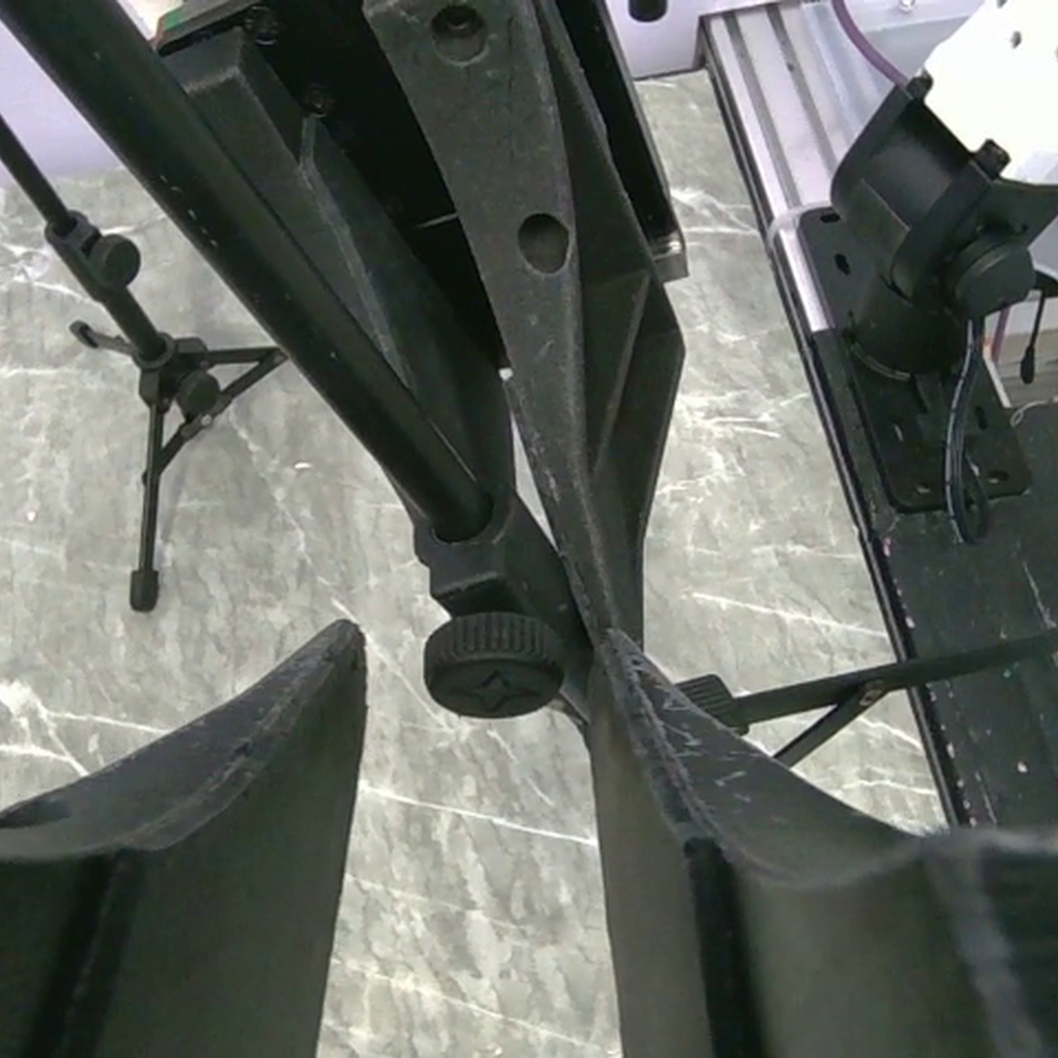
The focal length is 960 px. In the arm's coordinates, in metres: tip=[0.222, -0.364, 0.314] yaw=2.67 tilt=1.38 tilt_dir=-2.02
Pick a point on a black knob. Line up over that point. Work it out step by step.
Black knob: at (490, 651)
Where the gripper would land: (479, 646)
Error right in the picture ~ 0.003 m
Error up in the picture ~ -0.002 m
Picture right, in the arm's axes = (cos(yaw), sin(yaw)) = (cos(2.67), sin(2.67)) = (-0.891, 0.454)
Picture up, in the arm's axes = (-sin(yaw), cos(yaw)) = (-0.454, -0.891)
Move = error right * picture right + error up * picture up = 0.003 * (-0.891, 0.454) + (-0.002) * (-0.454, -0.891) = (-0.002, 0.003) m
Target = tip + move = (0.222, -0.364) + (-0.002, 0.003) = (0.220, -0.361) m
Distance to move = sqrt((-0.002)**2 + 0.003**2) = 0.004 m
Lined up before the move (within 0.02 m)? 0.004 < 0.02, so yes
